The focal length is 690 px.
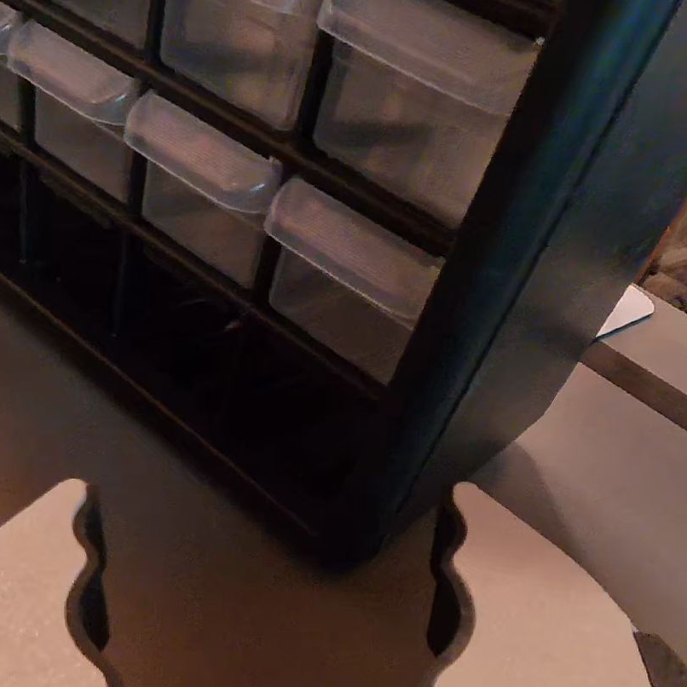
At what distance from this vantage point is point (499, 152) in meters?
0.161

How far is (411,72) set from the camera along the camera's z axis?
174mm

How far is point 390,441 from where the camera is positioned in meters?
0.192

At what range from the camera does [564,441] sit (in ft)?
1.176

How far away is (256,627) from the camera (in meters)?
0.194

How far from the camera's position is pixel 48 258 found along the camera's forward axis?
29.0cm

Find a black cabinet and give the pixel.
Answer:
(560, 138)

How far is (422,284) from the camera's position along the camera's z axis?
18.1cm
